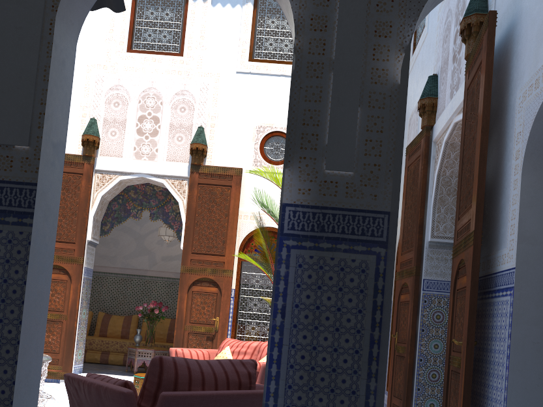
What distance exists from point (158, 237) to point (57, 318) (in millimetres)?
2745

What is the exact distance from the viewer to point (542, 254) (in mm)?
2545

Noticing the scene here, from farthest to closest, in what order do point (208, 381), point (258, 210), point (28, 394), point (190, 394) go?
point (258, 210), point (208, 381), point (190, 394), point (28, 394)

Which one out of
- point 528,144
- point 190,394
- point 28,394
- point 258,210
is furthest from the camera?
point 258,210

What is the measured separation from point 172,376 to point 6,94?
1.16 m

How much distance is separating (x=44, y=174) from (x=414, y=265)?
341 cm

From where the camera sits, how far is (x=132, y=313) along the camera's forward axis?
851cm

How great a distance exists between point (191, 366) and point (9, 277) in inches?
35.4

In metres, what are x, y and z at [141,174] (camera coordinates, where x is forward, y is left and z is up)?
(6.54, 1.45, 0.31)

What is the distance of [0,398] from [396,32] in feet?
5.12

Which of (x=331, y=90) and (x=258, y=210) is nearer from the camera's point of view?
(x=331, y=90)

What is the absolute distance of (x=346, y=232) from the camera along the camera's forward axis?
1647 mm

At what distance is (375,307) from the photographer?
160cm

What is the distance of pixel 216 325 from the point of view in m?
6.09

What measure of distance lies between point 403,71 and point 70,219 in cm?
541

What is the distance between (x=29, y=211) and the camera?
5.58ft

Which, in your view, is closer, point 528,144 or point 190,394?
point 190,394

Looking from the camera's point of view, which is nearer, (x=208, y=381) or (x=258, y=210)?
(x=208, y=381)

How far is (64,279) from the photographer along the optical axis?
6.27 metres

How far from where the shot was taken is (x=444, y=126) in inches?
169

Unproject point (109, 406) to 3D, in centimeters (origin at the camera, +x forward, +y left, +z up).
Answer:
(220, 65, -80)

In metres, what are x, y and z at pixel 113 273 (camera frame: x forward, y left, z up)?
(8.66, 2.40, -1.07)

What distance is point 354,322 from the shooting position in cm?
159
